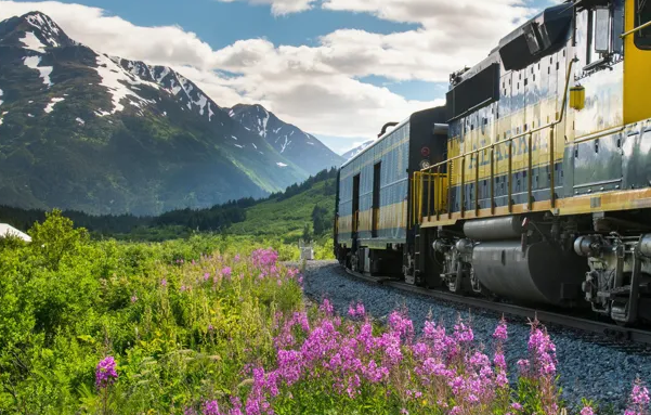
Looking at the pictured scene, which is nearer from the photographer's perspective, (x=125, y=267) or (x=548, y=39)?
(x=548, y=39)

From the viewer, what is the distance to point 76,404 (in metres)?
7.90

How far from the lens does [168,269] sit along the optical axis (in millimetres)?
18732

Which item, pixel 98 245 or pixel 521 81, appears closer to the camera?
pixel 521 81

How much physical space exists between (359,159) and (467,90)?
1038cm

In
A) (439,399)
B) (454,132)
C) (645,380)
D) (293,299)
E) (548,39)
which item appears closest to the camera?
(439,399)

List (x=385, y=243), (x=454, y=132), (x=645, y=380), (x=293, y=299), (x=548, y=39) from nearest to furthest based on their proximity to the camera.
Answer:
(x=645, y=380), (x=548, y=39), (x=293, y=299), (x=454, y=132), (x=385, y=243)

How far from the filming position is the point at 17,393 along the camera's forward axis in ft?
26.0

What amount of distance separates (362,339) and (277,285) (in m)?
9.22

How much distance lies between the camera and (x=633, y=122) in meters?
8.96

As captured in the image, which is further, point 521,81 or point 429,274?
point 429,274

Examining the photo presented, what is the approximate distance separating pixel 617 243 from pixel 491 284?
3557 mm

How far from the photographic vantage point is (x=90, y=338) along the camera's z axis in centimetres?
1049

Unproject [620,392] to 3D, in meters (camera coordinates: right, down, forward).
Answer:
(2.13, 1.34, 6.67)

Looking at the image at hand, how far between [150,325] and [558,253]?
16.5 feet

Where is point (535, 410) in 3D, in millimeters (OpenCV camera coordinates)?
(1170, 1127, 5188)

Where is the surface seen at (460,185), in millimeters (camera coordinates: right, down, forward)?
(2269, -363, 15616)

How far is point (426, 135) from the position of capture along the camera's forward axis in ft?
60.4

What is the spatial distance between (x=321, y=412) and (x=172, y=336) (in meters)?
5.32

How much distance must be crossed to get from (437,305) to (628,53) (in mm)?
6605

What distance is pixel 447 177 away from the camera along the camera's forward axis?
55.1 feet

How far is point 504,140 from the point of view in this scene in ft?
43.6

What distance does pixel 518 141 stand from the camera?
12.5 metres
